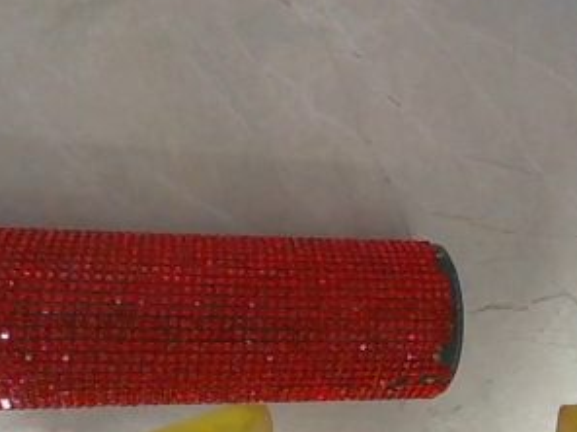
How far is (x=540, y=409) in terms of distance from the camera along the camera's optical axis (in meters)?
0.22

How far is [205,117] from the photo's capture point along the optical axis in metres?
0.19

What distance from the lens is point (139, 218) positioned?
197 mm

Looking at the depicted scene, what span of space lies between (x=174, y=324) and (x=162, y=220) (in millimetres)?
39

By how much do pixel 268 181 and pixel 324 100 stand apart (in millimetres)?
25

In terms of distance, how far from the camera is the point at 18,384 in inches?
6.53

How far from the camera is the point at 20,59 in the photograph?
186mm

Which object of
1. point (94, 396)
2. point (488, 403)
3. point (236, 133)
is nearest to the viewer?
point (94, 396)

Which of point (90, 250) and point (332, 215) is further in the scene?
point (332, 215)

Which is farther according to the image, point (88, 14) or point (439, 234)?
point (439, 234)

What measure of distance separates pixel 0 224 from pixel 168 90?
0.05 meters

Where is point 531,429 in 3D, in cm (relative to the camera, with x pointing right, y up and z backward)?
(7.1, -6.3, -22.2)

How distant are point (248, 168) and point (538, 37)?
8.5 centimetres

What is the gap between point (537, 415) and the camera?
0.22 metres

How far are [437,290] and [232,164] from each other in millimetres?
61

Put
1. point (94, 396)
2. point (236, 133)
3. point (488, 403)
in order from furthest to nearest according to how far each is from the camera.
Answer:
point (488, 403), point (236, 133), point (94, 396)

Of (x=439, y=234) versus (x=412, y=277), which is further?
(x=439, y=234)

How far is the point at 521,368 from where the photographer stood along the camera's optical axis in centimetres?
21.8

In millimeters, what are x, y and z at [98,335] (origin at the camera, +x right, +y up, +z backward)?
(-38, -24, -165)

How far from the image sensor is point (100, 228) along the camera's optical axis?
0.20 metres

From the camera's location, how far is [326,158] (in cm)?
19.9

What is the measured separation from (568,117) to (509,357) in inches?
2.78

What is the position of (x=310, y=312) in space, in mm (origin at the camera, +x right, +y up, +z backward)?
(5, -21, -169)
